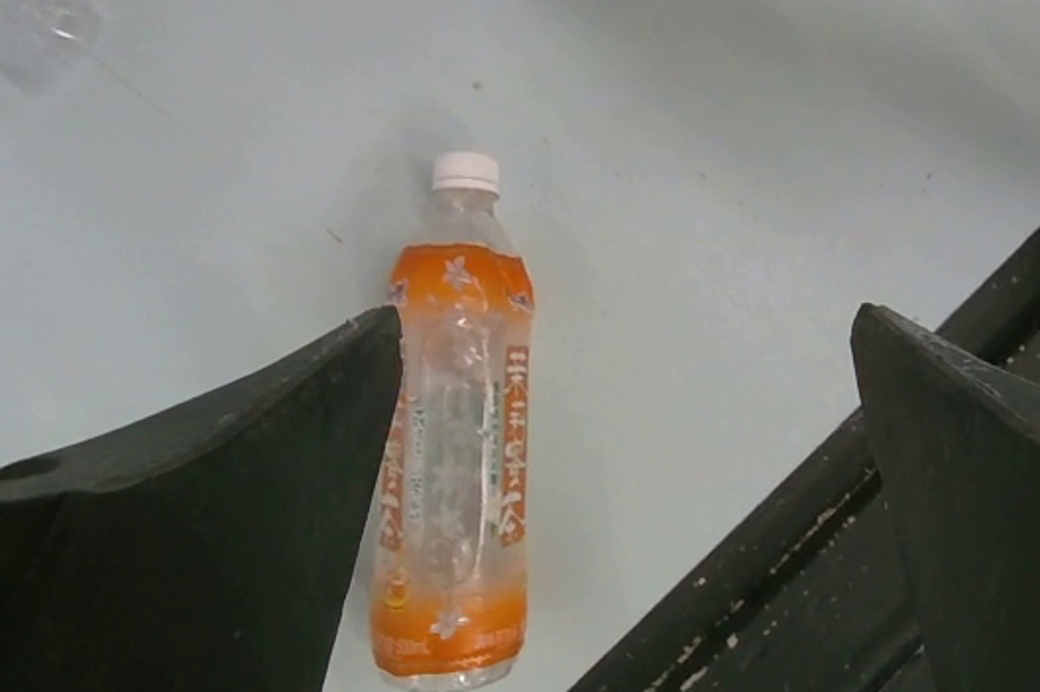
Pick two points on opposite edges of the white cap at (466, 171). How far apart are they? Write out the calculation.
True span ≈ 2.9 cm
Edge pixels: (433, 169), (498, 173)
Apparent span = sqrt((498 - 433)^2 + (173 - 169)^2) = 65 px
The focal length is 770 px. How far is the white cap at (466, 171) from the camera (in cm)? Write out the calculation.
Depth = focal length * true span / apparent span = 770 * 2.9 / 65 = 34.4 cm
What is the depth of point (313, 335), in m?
0.38
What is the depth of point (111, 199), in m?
0.39
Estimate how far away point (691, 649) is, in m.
0.35
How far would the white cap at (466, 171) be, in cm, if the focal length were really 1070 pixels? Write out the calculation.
Depth = focal length * true span / apparent span = 1070 * 2.9 / 65 = 47.7 cm
